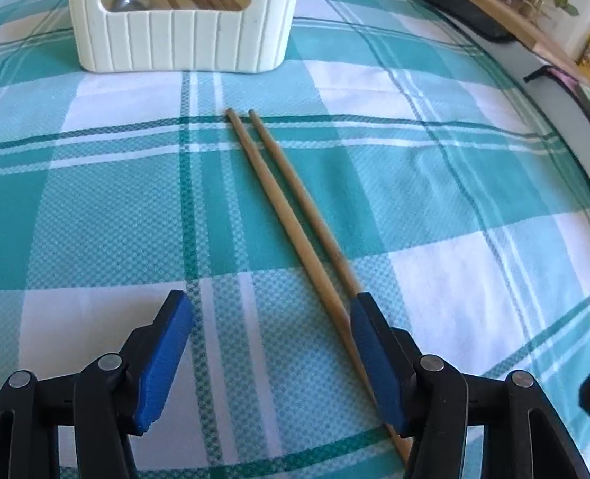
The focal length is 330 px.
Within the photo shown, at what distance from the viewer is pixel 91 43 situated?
6.30 inches

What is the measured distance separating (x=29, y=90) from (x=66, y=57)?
47mm

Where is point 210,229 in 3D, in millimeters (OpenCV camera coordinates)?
(-38, -4, 142)

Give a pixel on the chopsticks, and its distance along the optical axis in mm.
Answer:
(293, 226), 149 mm

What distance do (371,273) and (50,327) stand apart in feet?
0.47

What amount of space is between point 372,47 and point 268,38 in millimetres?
143

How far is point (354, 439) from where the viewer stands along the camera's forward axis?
110 millimetres

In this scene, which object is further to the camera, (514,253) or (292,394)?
(514,253)

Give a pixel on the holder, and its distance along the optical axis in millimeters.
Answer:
[187, 3], 155 millimeters

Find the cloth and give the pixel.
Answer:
(7,210)

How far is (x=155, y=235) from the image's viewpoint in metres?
0.14

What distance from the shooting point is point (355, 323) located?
0.377 ft

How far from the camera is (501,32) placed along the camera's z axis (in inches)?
12.16

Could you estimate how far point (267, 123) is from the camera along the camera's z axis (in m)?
0.18

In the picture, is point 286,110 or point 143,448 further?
point 286,110

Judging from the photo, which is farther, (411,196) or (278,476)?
(411,196)

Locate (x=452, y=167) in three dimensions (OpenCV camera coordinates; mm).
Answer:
(111, -48, 205)

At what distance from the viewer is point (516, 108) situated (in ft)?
0.96

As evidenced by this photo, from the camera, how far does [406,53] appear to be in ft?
0.95

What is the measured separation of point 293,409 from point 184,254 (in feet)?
0.26
